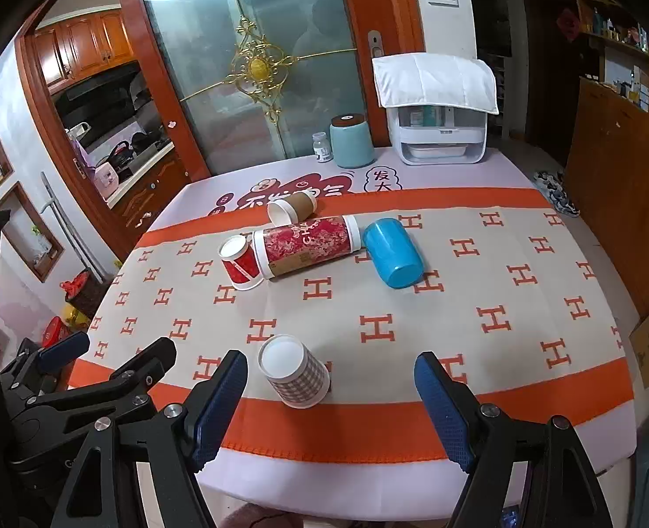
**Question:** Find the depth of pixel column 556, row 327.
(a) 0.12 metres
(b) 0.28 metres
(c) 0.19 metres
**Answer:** (b)

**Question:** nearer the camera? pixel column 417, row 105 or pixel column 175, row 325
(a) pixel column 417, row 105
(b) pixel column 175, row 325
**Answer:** (b)

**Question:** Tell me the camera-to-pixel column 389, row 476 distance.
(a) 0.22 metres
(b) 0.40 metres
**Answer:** (a)

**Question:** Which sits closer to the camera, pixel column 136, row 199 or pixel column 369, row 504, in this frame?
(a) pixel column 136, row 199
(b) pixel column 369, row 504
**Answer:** (b)

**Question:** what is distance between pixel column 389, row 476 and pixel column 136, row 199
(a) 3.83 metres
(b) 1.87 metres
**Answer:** (b)

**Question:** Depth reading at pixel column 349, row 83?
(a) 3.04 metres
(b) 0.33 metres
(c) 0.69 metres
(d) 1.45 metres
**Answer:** (c)

